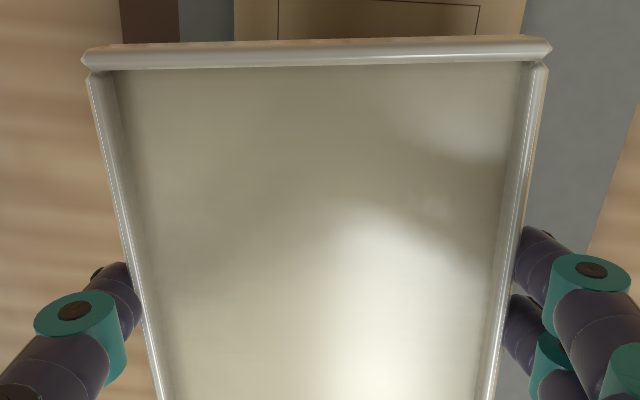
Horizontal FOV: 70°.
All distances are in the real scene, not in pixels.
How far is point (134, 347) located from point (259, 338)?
98 mm

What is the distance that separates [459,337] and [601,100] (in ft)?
0.277

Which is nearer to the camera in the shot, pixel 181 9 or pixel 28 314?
pixel 181 9

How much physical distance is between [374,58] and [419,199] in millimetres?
33

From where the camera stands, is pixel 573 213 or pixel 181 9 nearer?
pixel 181 9

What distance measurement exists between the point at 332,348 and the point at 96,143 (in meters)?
0.104

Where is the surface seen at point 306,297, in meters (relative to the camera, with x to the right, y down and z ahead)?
(-0.003, 0.024, 0.114)

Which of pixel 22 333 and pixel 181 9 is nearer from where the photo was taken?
pixel 181 9

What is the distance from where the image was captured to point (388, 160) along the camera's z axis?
9.9 cm

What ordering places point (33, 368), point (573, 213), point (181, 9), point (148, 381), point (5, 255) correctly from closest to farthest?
point (33, 368) → point (181, 9) → point (573, 213) → point (5, 255) → point (148, 381)

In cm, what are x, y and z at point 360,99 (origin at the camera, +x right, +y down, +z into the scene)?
(0.8, -2.1, 9.4)

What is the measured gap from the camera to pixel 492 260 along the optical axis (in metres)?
0.108

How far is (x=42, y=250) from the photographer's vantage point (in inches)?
6.85

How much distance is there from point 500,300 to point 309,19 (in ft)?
0.292

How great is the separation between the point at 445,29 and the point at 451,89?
0.146ft

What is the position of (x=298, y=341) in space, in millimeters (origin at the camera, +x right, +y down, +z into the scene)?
(-6, 37, 119)

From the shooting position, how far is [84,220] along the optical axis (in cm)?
16.8

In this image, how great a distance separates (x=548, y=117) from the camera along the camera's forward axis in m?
0.142

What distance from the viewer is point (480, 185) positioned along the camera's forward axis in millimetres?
101

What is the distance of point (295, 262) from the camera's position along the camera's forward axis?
0.361 feet

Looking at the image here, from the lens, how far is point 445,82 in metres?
0.093

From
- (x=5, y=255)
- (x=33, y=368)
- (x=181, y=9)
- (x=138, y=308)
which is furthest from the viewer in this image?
(x=5, y=255)

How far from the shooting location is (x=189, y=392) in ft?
0.418
